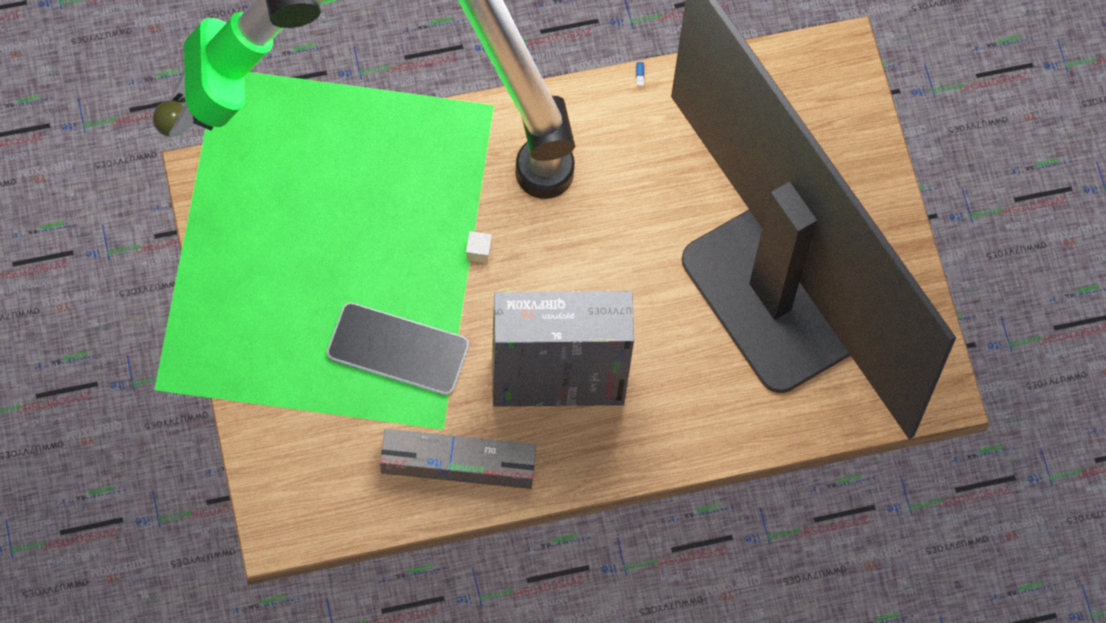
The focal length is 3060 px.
The plug at column 640, row 73 is at a depth of 3.76 m.
The distance between the lens and the block at column 479, row 247 is 3.65 m.
The distance separating the block at column 479, row 247 and the phone at column 398, row 349 is roughly 0.16 m.
Of the spot at pixel column 807, row 476 and the phone at column 398, row 349, the one nearer the lens is the phone at column 398, row 349.
Relative to the camera, the box at column 562, row 348 sits at a depth of 3.43 m.
Depth-wise, of the spot at pixel column 774, row 22 and the spot at pixel column 721, row 273, the nearer is the spot at pixel column 721, row 273.
A string stretched from the plug at column 640, row 73 to the box at column 562, row 348 would measure 0.48 m.
Comparing the spot at pixel column 137, row 161 with the spot at pixel column 754, row 118, the object at greater depth is the spot at pixel column 137, row 161.
